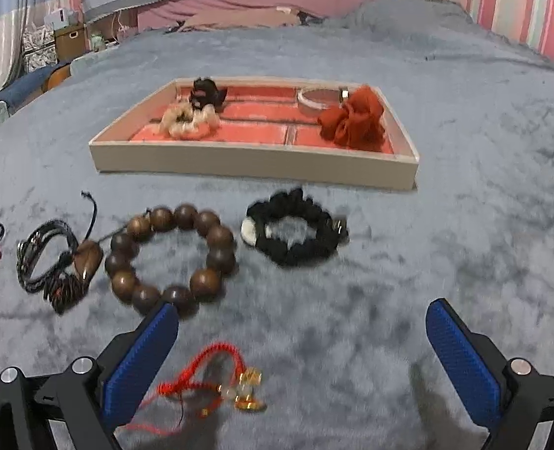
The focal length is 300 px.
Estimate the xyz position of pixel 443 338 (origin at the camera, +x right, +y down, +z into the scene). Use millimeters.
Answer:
(59, 42, 92)

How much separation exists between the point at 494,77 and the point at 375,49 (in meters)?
0.511

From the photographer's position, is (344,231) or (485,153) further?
(485,153)

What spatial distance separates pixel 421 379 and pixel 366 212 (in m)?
0.142

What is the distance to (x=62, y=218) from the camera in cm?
23.9

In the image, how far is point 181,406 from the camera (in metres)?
0.131

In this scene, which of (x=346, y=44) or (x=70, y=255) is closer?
(x=70, y=255)

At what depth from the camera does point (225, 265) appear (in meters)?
0.185

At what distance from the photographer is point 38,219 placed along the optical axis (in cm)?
23.9

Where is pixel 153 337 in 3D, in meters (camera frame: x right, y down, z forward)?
(-0.042, 0.038, 0.091)

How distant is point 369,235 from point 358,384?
0.115 meters

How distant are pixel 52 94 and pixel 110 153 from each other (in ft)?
2.228

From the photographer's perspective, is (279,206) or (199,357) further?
(279,206)

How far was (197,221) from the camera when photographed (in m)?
0.213

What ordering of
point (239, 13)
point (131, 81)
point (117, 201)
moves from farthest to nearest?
point (239, 13) > point (131, 81) > point (117, 201)

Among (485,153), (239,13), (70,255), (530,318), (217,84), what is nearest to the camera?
(530,318)

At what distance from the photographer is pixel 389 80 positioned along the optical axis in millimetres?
560

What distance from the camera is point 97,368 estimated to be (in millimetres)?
66

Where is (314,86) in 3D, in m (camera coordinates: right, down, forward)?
(0.052, -0.201, 0.407)

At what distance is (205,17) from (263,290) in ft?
5.976

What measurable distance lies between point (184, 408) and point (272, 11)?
6.211ft

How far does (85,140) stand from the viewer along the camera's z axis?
36.6 centimetres

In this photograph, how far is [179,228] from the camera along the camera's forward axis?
22.3cm
